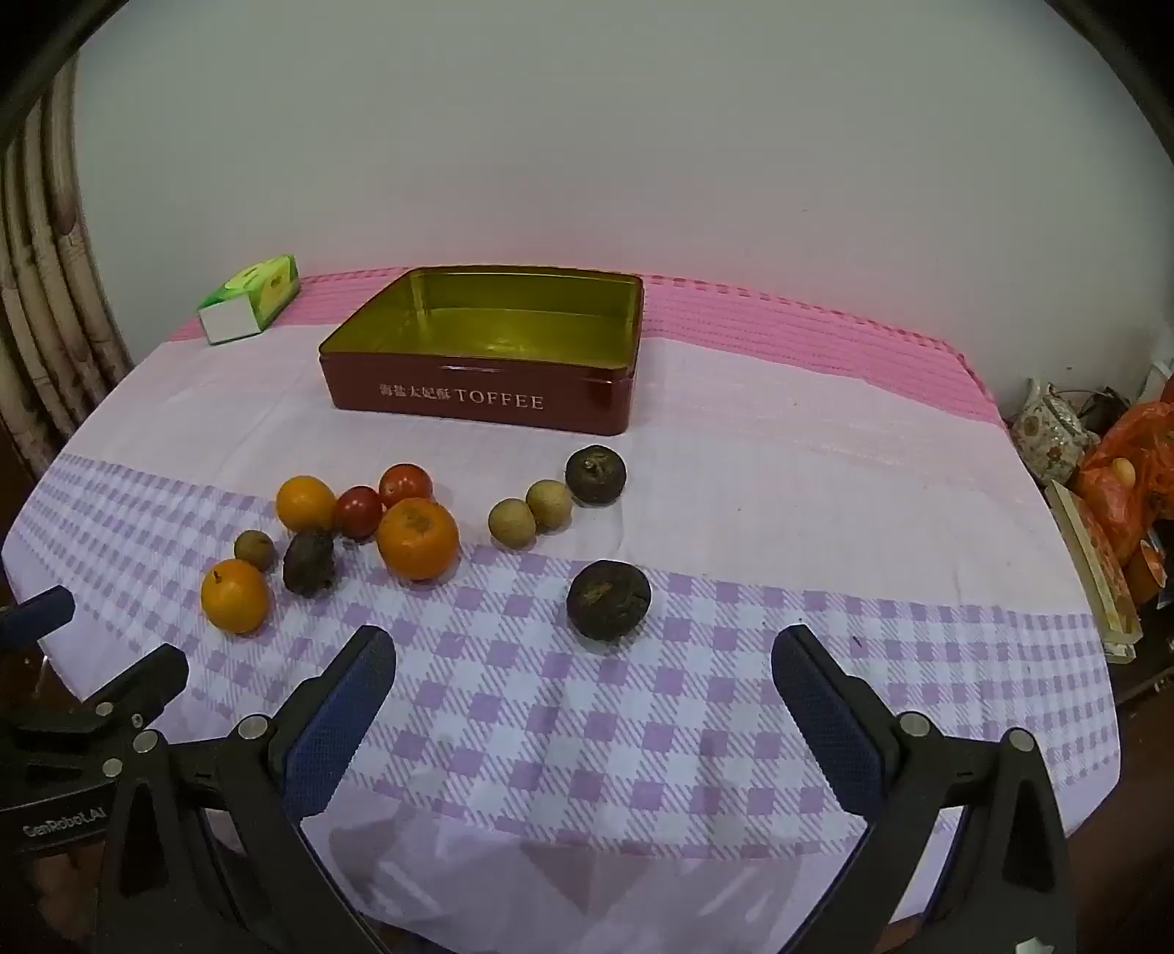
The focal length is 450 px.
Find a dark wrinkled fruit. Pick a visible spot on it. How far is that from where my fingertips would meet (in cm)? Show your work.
Where the fingertips would meet: pixel (587, 620), depth ≈ 12.9 cm
Dark wrinkled fruit: pixel (609, 597), depth ≈ 18.7 cm
Ahead = object depth - fingertip depth = 18.7 - 12.9 = 5.8 cm
Right of the fingertips ≈ 1.0 cm
Down from the fingertips ≈ 0.6 cm
Straight-line distance = √(ahead² + right² + down²) = √(5.8² + 1.0² + 0.6²) = 5.9 cm
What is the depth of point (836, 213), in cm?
38.6
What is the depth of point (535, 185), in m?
0.43
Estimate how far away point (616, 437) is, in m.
0.29
